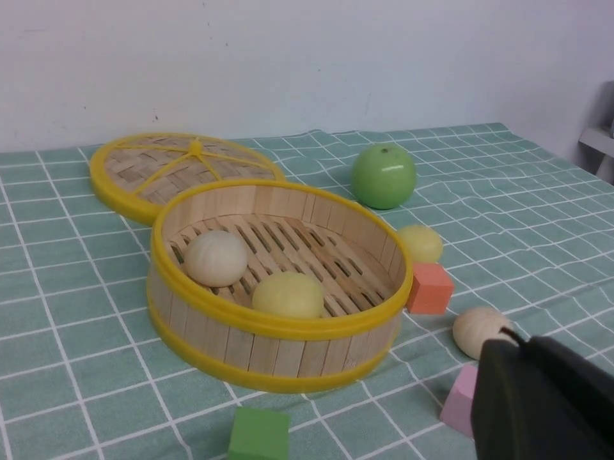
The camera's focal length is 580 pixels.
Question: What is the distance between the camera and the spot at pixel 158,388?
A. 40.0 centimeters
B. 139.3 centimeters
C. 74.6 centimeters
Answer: A

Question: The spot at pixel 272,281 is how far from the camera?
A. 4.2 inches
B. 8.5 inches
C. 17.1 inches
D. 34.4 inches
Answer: C

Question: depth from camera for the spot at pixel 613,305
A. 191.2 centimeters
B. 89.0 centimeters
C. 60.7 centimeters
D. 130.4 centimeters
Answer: C

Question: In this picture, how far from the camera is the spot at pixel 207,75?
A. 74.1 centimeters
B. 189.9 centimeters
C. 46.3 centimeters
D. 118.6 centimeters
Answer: A

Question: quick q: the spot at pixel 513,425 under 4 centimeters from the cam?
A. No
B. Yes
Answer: A

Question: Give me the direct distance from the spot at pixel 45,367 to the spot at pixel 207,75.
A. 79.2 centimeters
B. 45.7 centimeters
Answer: B

